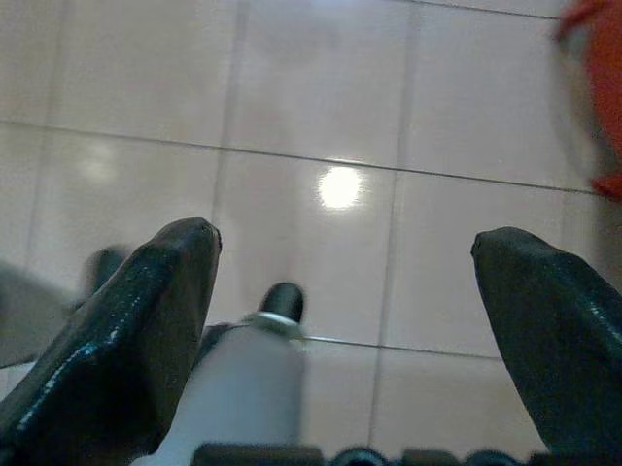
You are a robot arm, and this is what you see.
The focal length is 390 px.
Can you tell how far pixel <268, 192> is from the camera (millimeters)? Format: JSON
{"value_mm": 649}
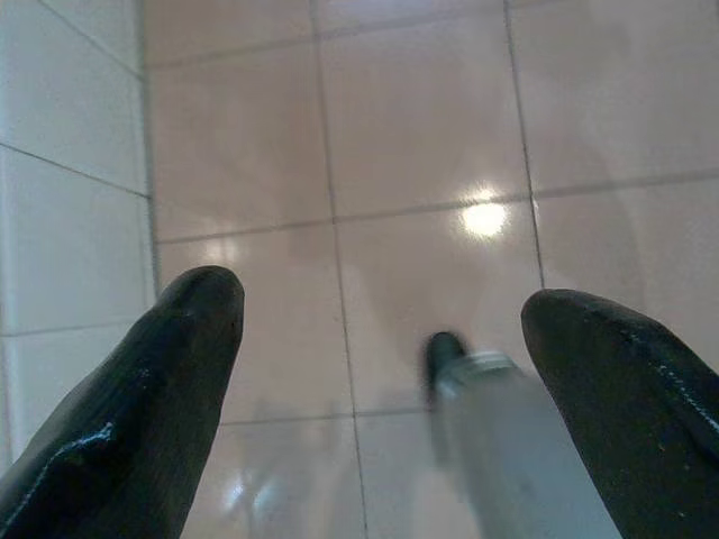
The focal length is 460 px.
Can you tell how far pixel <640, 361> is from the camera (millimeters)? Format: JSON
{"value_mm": 69}
